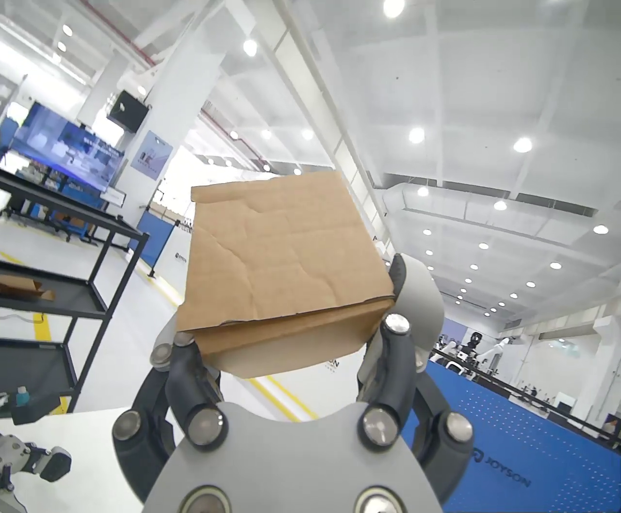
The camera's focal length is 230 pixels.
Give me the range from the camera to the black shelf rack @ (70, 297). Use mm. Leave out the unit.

856

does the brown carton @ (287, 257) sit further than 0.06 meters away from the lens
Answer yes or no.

yes

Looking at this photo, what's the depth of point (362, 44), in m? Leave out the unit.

2.45

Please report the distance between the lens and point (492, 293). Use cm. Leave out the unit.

580

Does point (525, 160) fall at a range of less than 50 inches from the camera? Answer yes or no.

no

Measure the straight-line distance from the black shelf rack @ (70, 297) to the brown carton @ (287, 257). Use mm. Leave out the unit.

1174

